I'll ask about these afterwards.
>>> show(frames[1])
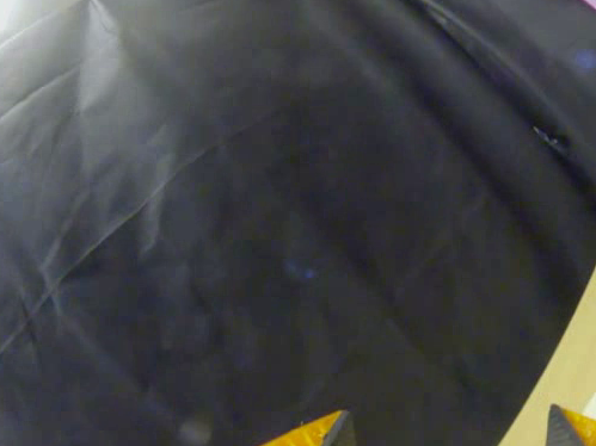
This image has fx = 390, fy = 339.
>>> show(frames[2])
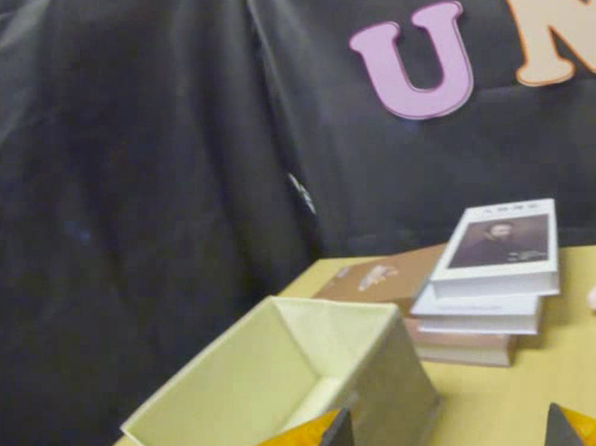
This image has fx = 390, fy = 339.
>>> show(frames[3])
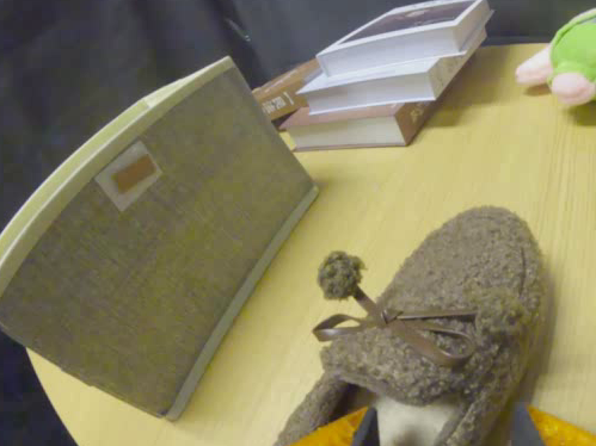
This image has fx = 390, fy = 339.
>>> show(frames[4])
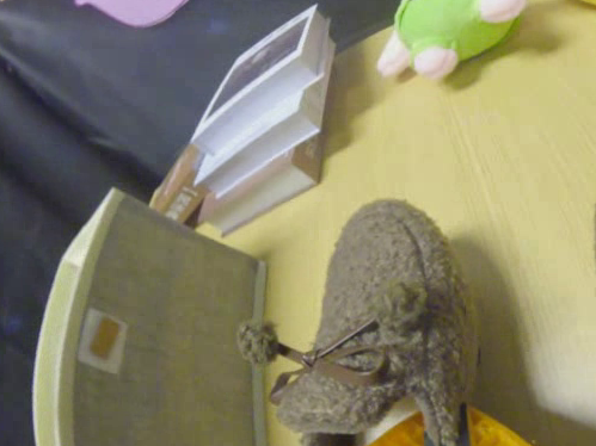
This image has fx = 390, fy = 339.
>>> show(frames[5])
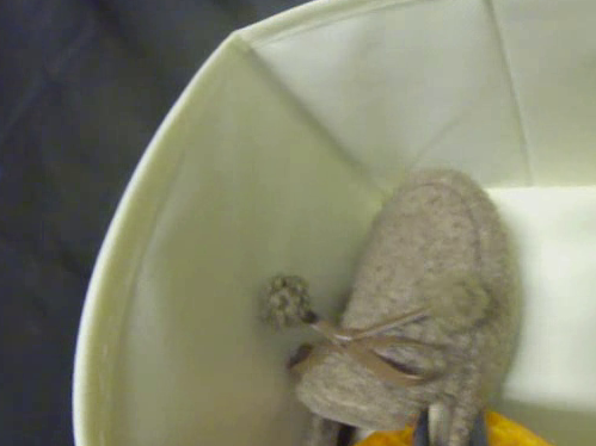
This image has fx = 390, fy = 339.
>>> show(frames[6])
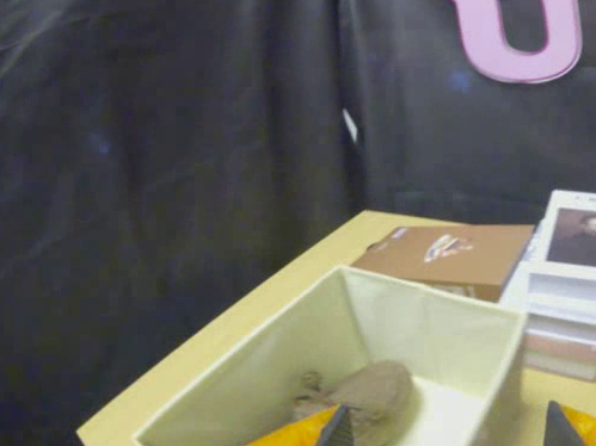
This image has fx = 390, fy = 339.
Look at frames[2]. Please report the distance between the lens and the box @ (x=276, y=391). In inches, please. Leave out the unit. 18.5
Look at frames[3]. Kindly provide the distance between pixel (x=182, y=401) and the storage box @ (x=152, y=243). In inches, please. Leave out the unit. 5.5
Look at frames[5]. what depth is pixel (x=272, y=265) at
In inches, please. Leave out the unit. 6.6
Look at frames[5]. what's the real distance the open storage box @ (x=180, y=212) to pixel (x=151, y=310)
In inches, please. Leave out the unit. 1.5
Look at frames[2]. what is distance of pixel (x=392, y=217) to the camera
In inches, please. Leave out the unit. 42.4
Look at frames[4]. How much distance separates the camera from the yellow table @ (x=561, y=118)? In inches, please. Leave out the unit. 9.6
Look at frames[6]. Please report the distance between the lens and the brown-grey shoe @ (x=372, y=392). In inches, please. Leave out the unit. 13.3
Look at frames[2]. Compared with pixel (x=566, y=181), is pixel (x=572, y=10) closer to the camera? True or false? true
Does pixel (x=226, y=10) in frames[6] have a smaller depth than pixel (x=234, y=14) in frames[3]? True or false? true
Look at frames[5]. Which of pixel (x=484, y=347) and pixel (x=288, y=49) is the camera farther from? pixel (x=288, y=49)
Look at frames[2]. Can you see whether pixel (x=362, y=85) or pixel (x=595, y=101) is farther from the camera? pixel (x=362, y=85)
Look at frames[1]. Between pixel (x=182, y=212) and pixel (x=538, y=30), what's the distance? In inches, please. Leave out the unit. 32.6
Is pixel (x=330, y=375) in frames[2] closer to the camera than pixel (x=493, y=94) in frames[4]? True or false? false
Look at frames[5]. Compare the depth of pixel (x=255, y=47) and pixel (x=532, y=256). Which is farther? pixel (x=532, y=256)
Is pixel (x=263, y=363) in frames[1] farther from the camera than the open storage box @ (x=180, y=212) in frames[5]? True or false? true
